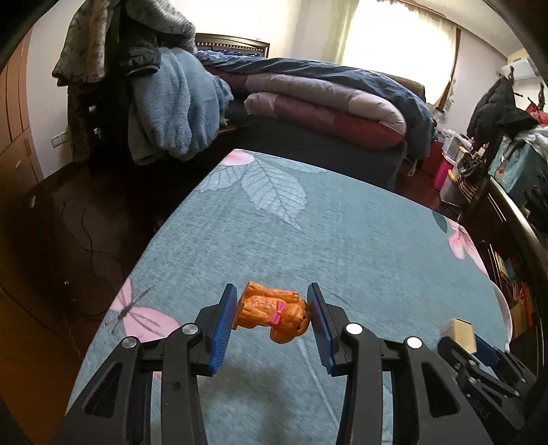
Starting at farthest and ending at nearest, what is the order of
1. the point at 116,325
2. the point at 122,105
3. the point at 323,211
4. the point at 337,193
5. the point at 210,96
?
the point at 210,96, the point at 122,105, the point at 337,193, the point at 323,211, the point at 116,325

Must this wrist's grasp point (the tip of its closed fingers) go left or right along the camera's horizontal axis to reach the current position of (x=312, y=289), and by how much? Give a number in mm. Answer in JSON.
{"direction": "right", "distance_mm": 23}

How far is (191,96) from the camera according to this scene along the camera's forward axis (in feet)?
1.49

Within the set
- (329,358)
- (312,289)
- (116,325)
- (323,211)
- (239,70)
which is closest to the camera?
(329,358)

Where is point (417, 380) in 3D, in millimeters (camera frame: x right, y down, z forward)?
(45, 44, 40)

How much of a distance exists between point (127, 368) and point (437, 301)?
0.30 m

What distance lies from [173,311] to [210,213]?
130mm

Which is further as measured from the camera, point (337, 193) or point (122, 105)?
point (122, 105)

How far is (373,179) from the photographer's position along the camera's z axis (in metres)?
0.56

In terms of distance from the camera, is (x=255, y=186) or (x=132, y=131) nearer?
(x=255, y=186)

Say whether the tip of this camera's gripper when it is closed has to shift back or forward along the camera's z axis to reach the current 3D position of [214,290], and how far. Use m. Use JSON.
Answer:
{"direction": "forward", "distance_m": 0.047}

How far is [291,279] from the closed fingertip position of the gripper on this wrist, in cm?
7.0

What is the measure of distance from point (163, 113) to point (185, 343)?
1.745 ft

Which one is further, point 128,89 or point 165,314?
point 128,89

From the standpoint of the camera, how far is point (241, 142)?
75.8cm

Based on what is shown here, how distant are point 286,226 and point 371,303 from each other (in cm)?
13.1

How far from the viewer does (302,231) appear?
0.807 feet

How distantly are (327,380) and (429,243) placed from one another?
27.8cm

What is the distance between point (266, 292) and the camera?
0.382 ft

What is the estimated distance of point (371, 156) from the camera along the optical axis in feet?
1.73

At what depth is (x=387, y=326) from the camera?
6.65 inches

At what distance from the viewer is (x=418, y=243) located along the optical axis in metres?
0.27

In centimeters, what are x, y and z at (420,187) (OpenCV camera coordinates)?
(156.1, -50.2, 173.4)

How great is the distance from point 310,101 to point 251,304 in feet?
2.14

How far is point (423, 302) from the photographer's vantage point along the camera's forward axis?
0.19m

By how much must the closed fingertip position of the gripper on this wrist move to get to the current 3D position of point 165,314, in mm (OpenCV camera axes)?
(-88, 32, 21)

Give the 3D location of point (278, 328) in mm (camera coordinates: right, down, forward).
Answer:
(4, 48, 101)
